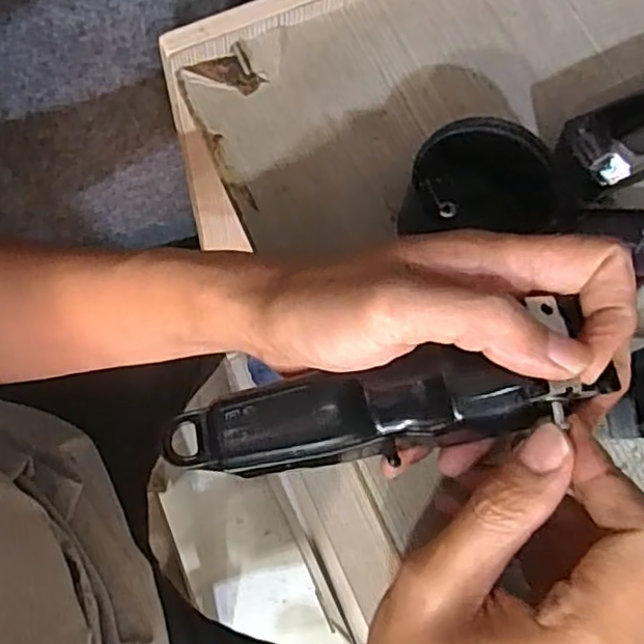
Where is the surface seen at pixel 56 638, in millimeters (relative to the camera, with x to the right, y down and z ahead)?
(-157, 187, 383)

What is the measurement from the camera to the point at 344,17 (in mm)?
381

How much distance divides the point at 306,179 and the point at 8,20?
24.4 cm

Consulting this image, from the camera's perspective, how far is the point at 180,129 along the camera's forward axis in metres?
0.410

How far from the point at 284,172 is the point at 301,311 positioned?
12.0cm

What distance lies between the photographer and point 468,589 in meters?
0.230

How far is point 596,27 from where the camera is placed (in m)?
0.383

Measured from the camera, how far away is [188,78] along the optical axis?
36.1 centimetres

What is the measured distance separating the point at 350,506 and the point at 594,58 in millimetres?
356

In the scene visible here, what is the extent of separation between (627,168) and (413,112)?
0.343ft

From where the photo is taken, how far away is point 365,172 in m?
0.350

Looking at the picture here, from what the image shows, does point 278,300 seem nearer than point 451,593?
No

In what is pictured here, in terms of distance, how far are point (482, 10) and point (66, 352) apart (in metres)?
0.282

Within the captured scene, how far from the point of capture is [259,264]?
10.99 inches

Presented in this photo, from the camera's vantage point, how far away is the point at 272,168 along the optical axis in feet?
1.139

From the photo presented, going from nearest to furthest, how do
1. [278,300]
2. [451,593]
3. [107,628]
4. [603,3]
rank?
[451,593] < [278,300] < [603,3] < [107,628]

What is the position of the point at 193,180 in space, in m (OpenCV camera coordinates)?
(-0.088, -0.094, 0.463)

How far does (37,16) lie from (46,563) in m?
0.351

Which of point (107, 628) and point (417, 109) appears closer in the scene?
point (417, 109)

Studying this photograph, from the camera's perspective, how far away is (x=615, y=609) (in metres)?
0.203

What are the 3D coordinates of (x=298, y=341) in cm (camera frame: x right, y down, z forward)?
(-1.0, 0.8, 25.3)

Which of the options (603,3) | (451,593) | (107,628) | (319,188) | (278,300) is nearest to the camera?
(451,593)

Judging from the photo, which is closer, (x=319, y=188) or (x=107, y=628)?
(x=319, y=188)
